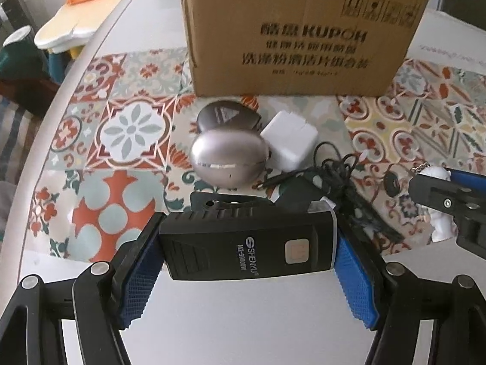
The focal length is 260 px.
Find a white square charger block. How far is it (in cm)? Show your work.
Position in the image: (289, 140)
Edge pixels: (278, 171), (297, 114)
Size in the image = sqrt((297 - 278)**2 + (171 - 114)**2) = 60 px
True size ~ 5.4 cm
Depth = focal length * true size / size in the image = 260 * 5.4 / 60 = 23.4 cm
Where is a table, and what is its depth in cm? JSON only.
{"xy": [250, 342], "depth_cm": 15.2}
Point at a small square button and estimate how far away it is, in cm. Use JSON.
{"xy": [297, 251], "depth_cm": 9.4}
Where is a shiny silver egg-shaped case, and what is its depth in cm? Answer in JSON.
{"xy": [227, 157], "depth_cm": 19.9}
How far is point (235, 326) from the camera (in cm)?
15.9
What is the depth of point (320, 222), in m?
0.093
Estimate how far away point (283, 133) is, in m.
0.223
